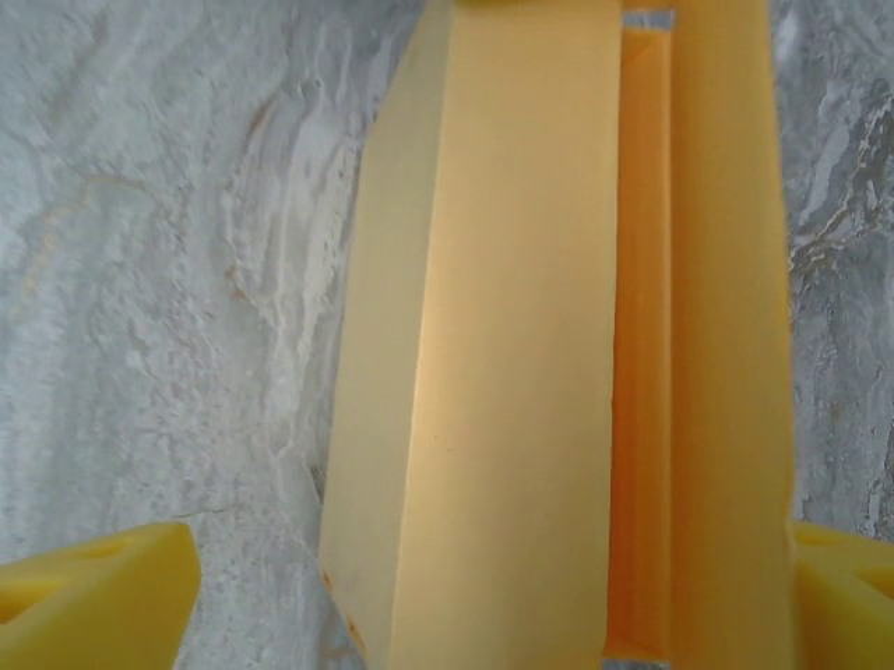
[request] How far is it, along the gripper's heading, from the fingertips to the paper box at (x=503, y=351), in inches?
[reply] 0.7 inches
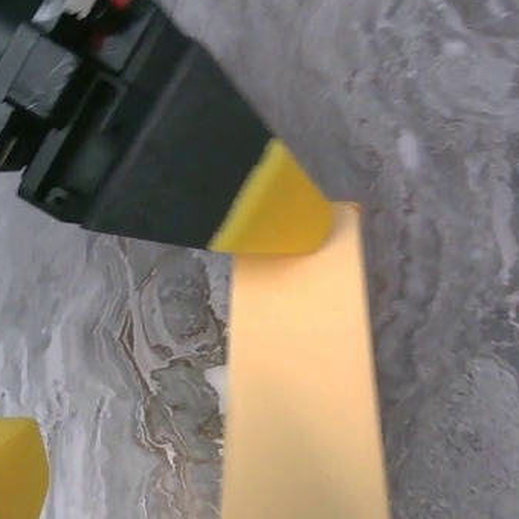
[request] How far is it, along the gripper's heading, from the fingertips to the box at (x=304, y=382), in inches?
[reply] 2.3 inches
